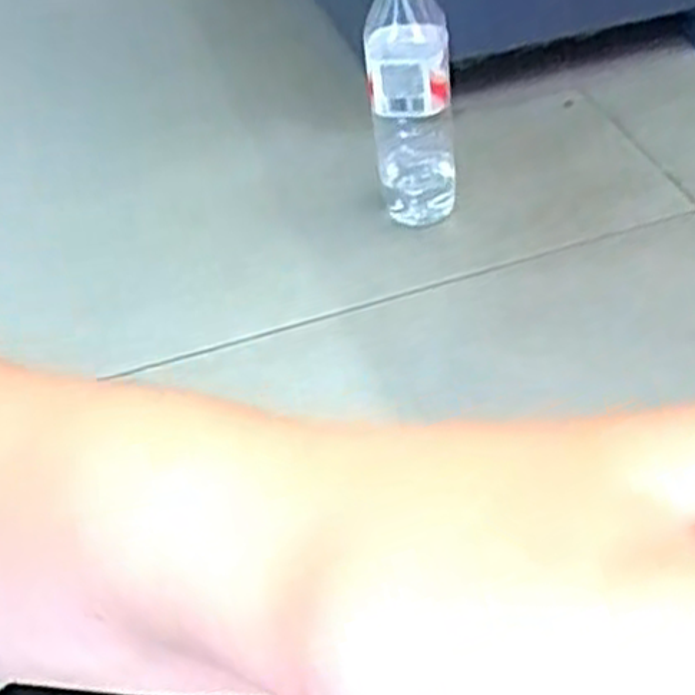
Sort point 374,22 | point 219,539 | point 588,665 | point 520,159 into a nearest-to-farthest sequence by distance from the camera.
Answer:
1. point 588,665
2. point 219,539
3. point 374,22
4. point 520,159

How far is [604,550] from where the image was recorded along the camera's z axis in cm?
10.6

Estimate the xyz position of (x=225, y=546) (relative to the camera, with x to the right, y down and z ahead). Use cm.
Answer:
(-1.7, 2.8, 14.5)

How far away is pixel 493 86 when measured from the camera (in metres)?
1.04

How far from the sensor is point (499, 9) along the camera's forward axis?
99.8 centimetres

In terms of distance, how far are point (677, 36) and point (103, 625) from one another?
1030 millimetres

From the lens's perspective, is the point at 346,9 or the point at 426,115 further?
the point at 346,9

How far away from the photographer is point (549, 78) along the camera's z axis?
1.05 metres

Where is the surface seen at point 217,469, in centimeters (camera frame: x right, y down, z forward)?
(-2.0, 1.9, 15.5)

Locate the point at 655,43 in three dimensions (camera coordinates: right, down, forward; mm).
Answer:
(317, -311, 1057)

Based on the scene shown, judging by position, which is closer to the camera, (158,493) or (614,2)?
(158,493)

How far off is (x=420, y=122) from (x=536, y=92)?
0.821 ft

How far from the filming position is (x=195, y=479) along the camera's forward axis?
15.6 centimetres

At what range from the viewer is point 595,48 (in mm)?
1049

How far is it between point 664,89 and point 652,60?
0.199 ft

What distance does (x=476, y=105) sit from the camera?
103.3 cm

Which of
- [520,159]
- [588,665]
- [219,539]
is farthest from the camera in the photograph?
[520,159]

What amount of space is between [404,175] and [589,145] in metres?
0.22

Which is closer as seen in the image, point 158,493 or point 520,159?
point 158,493

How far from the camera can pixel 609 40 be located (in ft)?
3.44

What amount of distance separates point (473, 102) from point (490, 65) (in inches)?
1.58

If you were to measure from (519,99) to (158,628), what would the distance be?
0.96 meters

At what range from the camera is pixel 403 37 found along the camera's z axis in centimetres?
84.3
